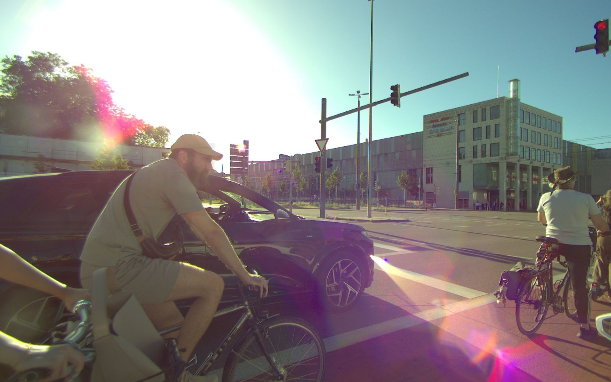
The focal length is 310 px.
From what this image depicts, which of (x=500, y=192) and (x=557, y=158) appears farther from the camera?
(x=557, y=158)

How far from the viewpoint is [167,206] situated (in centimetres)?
184

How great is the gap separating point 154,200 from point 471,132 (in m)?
73.3

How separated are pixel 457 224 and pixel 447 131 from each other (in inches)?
2351

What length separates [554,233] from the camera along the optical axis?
3.49 metres

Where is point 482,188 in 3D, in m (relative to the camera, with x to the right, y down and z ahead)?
(37.54, -0.99, 67.44)

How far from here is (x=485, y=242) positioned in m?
9.73

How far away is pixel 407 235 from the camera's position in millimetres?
10978

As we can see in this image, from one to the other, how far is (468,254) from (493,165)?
218 feet

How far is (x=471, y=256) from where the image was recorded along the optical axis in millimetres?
7528

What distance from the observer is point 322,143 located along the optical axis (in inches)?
639

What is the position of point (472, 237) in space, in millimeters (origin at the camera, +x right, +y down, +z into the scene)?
(5773, 1486, 11017)

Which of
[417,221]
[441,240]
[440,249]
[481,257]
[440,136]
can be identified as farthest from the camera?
[440,136]

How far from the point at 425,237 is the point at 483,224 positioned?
7810mm

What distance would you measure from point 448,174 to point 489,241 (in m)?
64.0

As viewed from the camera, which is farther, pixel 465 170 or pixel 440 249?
pixel 465 170

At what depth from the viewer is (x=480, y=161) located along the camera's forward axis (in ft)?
207

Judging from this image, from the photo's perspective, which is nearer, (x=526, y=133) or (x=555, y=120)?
(x=526, y=133)

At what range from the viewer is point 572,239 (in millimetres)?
3378

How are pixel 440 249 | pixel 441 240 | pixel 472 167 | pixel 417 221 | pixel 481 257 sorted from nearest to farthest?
pixel 481 257, pixel 440 249, pixel 441 240, pixel 417 221, pixel 472 167

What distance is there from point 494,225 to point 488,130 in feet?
182

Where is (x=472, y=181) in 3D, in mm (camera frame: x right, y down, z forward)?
(33862, -2338, 64514)

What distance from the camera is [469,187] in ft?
212
